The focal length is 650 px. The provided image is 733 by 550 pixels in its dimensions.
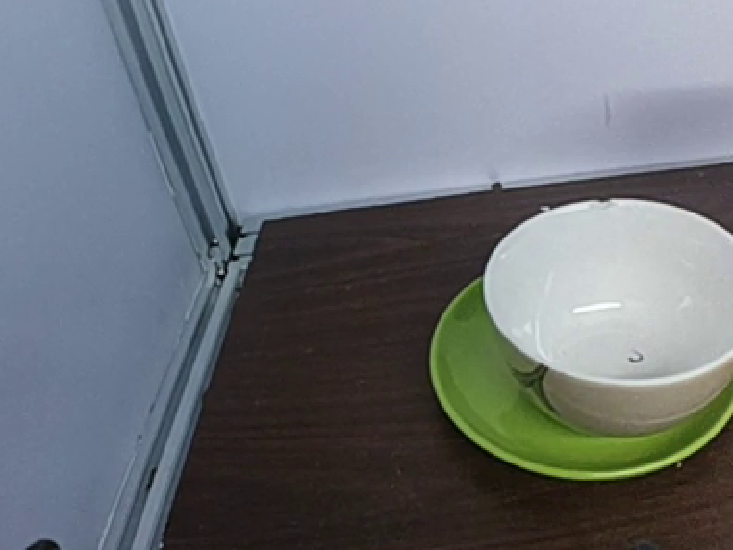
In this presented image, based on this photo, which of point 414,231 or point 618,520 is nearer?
point 618,520

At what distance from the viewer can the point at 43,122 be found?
1.035ft

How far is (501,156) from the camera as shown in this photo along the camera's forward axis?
1.561ft

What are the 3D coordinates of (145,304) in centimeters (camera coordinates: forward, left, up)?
(40.7, 14.5, -2.0)

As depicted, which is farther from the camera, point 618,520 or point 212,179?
point 212,179

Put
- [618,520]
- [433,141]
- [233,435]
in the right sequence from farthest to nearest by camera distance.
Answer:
1. [433,141]
2. [233,435]
3. [618,520]

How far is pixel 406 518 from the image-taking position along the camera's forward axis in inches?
10.15

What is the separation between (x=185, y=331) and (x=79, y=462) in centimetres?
13.0

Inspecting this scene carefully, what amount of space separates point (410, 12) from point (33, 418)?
1.127 feet

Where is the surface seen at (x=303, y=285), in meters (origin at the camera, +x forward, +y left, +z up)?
(0.407, 0.040, -0.007)

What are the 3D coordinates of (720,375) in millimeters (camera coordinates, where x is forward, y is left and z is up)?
(212, -130, -37)

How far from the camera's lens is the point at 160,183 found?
45.3 cm

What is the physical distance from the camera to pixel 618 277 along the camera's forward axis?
11.68 inches

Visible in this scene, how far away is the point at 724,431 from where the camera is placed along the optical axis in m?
0.255

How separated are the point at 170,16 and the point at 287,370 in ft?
0.880

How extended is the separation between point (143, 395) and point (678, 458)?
0.306m

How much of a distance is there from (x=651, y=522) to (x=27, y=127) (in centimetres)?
34.8

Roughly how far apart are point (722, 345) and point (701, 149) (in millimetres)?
286

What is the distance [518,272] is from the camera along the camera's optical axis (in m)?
0.284

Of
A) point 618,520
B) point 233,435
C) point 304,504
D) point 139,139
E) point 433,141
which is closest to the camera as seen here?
point 618,520

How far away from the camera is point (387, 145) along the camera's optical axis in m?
0.478

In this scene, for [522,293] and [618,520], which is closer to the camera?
[618,520]

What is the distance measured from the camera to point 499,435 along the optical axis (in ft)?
0.887
